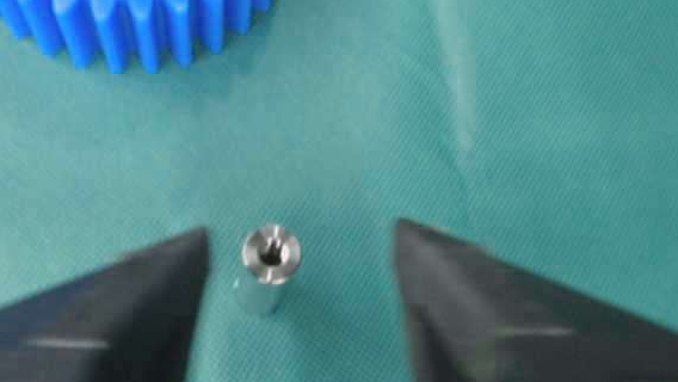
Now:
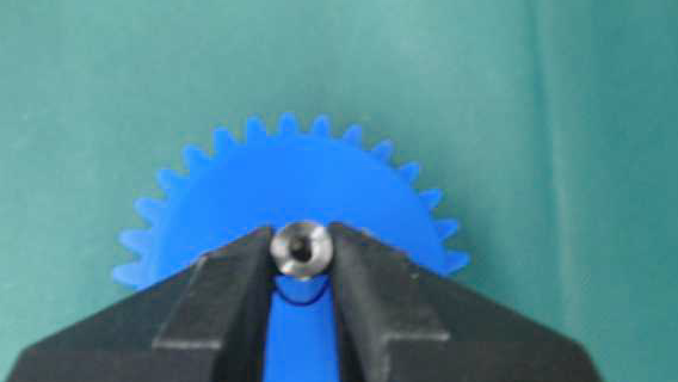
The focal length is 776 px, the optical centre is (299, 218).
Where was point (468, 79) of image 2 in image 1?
out of view
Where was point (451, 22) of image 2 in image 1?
out of view
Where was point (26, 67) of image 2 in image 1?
out of view
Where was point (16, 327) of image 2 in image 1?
out of view
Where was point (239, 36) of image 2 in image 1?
out of view
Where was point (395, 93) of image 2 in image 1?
out of view
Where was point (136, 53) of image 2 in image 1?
out of view
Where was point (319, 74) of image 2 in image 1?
out of view
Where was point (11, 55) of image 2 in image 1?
out of view
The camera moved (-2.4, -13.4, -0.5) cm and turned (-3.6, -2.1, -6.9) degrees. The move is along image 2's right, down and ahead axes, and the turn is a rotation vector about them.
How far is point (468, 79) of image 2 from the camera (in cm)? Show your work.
In image 1: out of view, so can't triangulate
Estimated depth ≈ 25.6 cm
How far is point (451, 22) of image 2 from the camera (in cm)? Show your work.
In image 1: out of view, so can't triangulate
Estimated depth ≈ 26.0 cm
